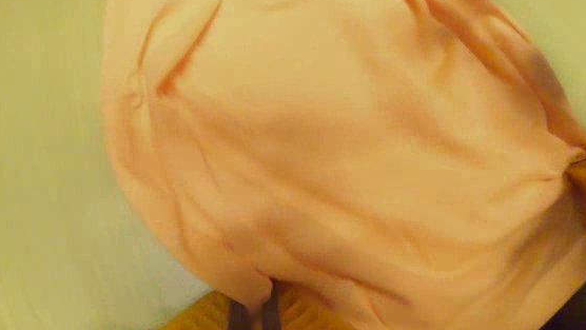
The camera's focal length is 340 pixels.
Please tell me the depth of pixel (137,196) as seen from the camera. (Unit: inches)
Depth: 5.9 in.
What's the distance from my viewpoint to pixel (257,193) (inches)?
The camera is 6.1 in from pixel (257,193).
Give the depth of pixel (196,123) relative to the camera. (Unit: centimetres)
About 16.2 cm.
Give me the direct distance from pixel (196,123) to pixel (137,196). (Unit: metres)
I get 0.051 m.
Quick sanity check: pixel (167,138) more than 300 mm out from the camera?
No
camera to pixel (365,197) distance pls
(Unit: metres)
I'd say 0.159 m.
